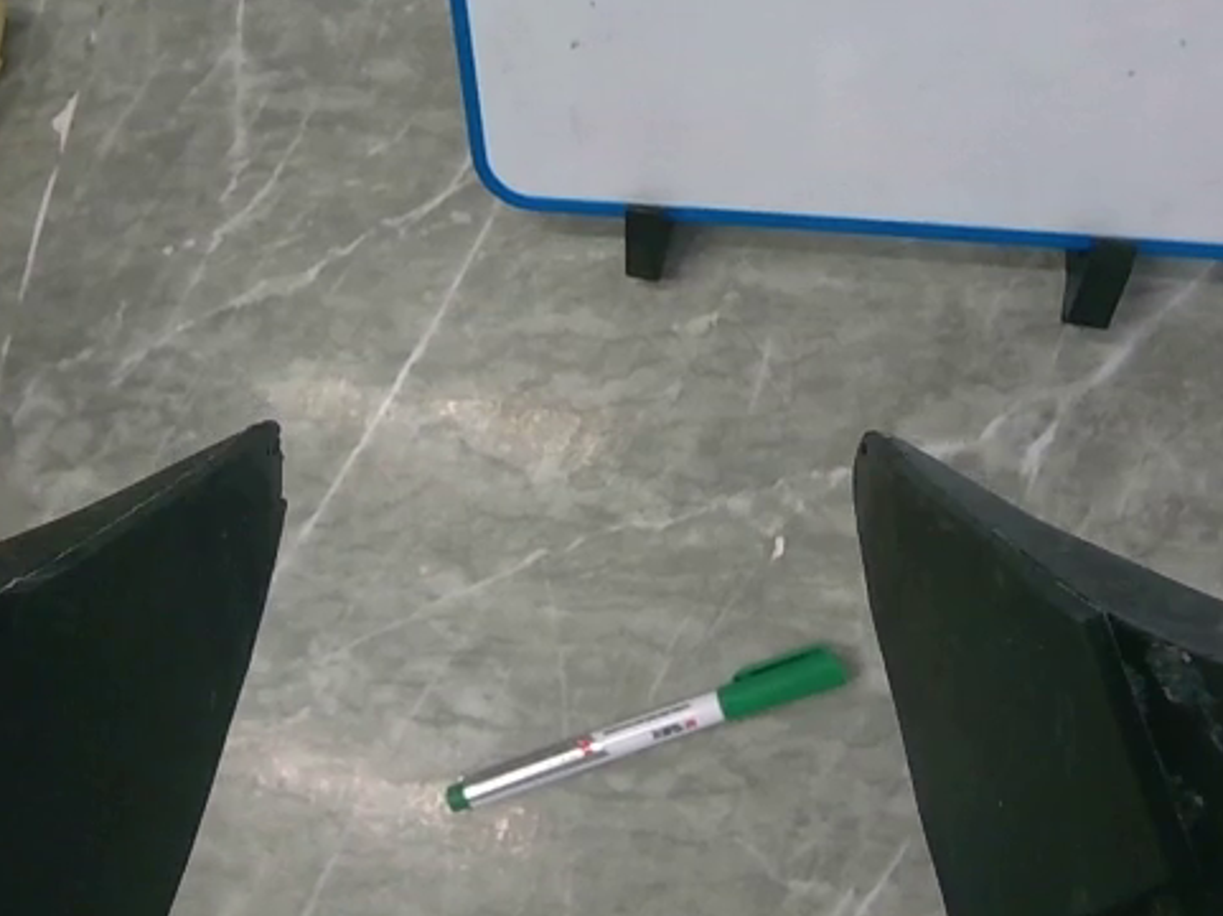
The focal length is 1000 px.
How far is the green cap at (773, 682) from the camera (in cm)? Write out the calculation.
Real size ≈ 4.1 cm
Edges: (721, 700), (840, 661)
Size in pixels = √((840 - 721)² + (700 - 661)²) = 125 px
Depth = focal length × real size / size in pixels = 1000 × 4.1 / 125 = 32.8 cm
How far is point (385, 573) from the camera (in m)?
0.372
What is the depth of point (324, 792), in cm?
35.8
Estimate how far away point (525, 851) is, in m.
0.339
